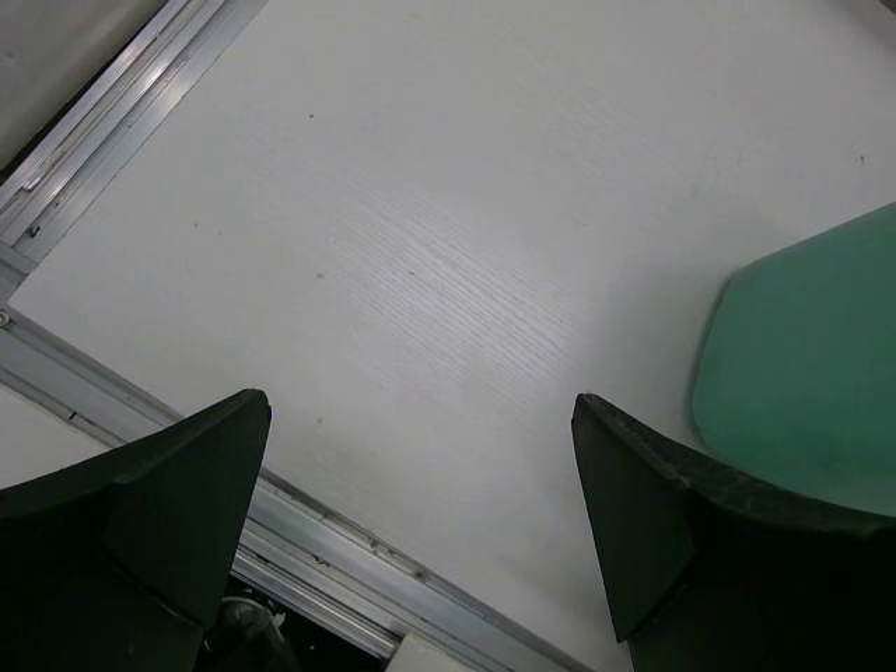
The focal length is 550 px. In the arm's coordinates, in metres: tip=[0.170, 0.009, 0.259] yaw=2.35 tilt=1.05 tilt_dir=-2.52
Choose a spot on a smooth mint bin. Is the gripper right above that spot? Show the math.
Smooth mint bin: at (794, 388)
Going straight down, the gripper lands at: (343, 414)
Error right in the picture ≈ 0.269 m
Error up in the picture ≈ 0.015 m
Picture right, in the arm's axes = (cos(yaw), sin(yaw)) = (cos(2.35), sin(2.35)) = (-0.703, 0.711)
Picture up, in the arm's axes = (-sin(yaw), cos(yaw)) = (-0.711, -0.703)
Move = error right × picture right + error up × picture up = 0.269 × (-0.703, 0.711) + 0.015 × (-0.711, -0.703) = (-0.200, 0.181) m
Target = tip + move = (0.170, 0.009) + (-0.200, 0.181) = (-0.030, 0.190) m
Distance to move = √((-0.200)² + 0.181²) = 0.270 m
Lined up (within 0.02 m)? 0.270 ≥ 0.02, so no
